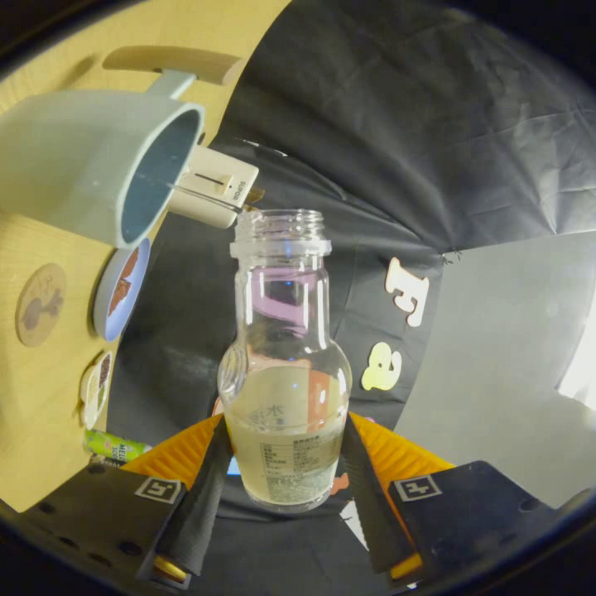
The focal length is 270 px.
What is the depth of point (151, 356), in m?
0.76
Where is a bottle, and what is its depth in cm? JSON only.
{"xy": [285, 365], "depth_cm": 10.3}
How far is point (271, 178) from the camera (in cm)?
100.4
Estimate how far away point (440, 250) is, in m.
1.50
